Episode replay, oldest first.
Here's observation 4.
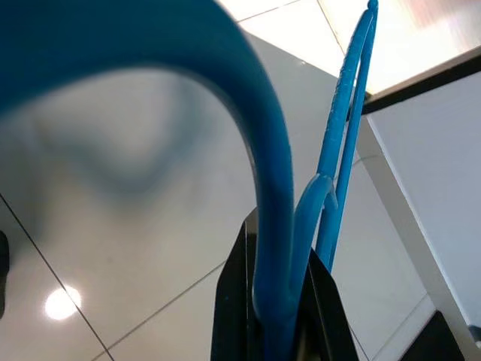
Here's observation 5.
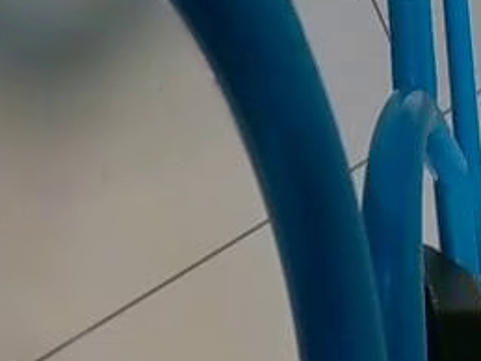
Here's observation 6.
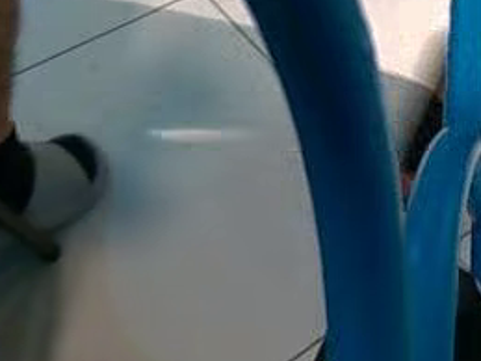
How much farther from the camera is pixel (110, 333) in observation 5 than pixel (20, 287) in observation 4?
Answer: 15.4 centimetres
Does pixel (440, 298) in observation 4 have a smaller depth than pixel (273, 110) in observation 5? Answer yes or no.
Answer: no
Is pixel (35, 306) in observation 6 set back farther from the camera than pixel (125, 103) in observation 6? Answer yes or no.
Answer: no
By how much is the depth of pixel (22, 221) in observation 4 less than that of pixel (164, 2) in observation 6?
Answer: 50.4 centimetres
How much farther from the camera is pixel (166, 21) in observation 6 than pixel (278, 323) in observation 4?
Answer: 104.5 centimetres
